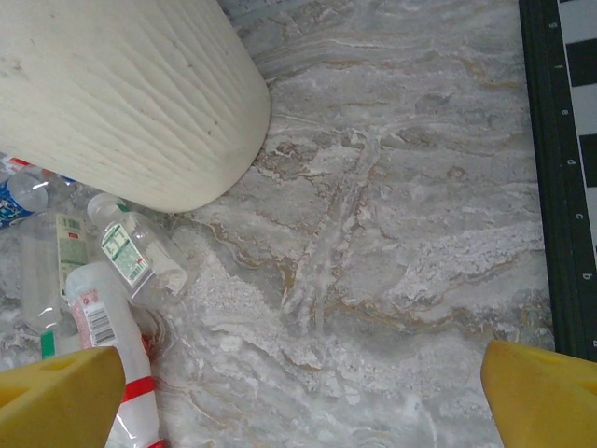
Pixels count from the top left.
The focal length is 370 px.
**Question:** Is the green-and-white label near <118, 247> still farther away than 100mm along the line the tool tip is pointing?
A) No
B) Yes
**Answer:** B

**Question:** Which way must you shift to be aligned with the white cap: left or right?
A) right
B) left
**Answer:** B

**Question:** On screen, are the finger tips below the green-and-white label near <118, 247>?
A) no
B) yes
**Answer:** B

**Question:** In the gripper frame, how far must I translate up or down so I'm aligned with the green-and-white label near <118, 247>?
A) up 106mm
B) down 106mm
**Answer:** B

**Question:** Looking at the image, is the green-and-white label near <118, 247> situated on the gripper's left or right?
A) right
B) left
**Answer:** B

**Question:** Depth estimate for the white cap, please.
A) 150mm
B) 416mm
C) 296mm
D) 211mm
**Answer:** B

